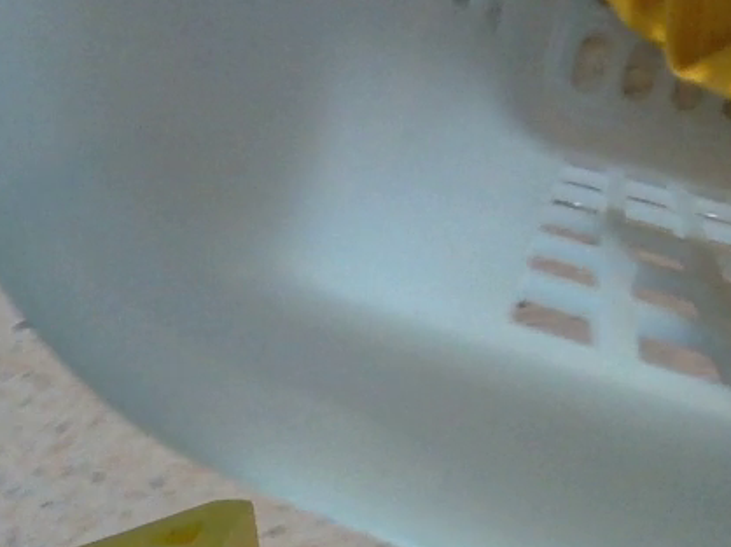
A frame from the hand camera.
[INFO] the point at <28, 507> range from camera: 18.5cm
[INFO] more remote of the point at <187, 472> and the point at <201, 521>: The point at <187, 472>
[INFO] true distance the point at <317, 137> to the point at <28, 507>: 14.3cm
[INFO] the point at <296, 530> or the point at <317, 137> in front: The point at <317, 137>
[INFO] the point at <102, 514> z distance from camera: 17.8cm
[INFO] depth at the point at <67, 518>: 18.1cm
